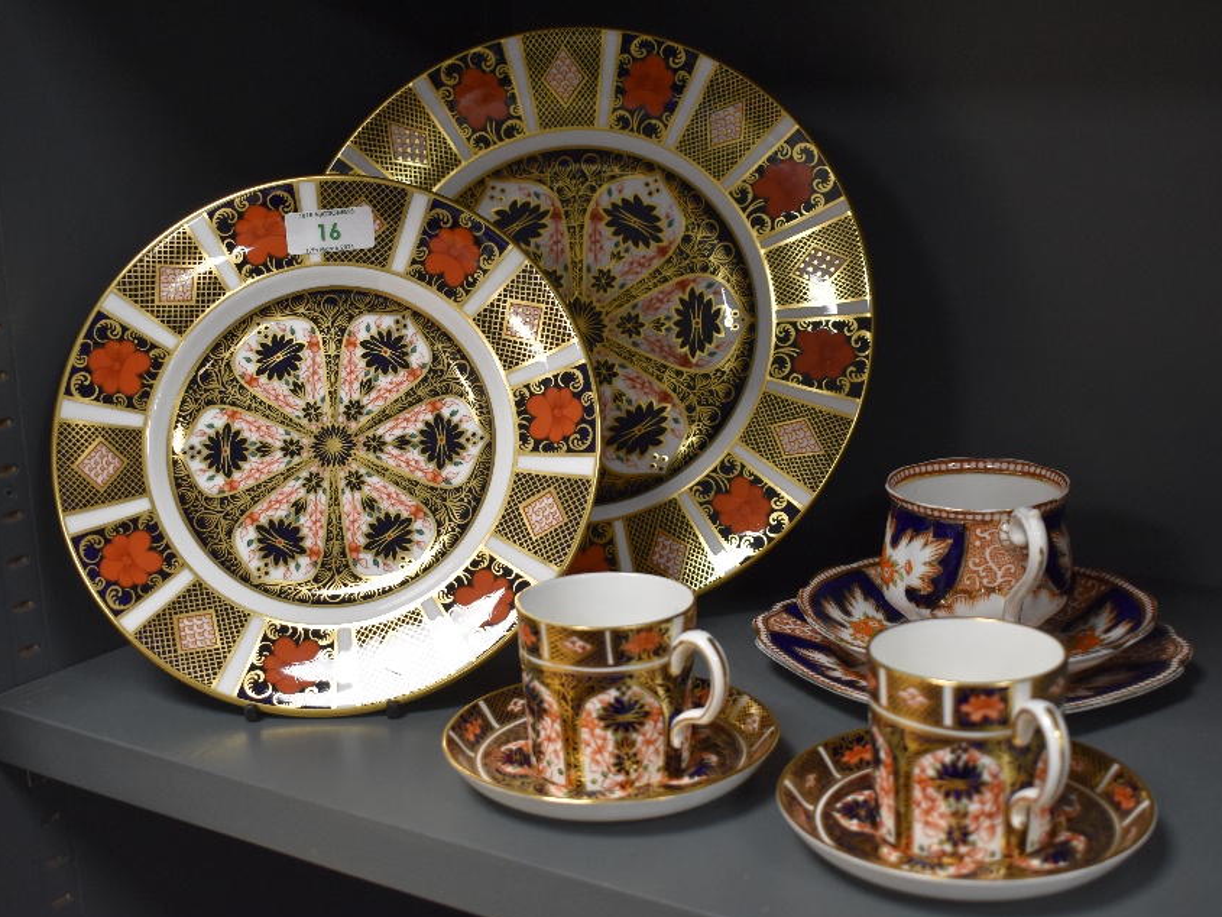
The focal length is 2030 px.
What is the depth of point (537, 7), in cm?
98.7
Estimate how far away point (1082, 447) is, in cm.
91.4
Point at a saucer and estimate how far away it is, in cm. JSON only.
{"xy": [1083, 687], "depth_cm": 77.0}
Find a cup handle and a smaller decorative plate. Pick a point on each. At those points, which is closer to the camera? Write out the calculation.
Cup handle: pixel (1052, 754), depth ≈ 64.6 cm
Smaller decorative plate: pixel (326, 446), depth ≈ 82.0 cm
Compare the depths: 64.6 < 82.0
Closer: cup handle
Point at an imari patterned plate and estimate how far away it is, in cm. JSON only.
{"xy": [663, 272], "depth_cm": 89.0}
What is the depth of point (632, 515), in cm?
88.5
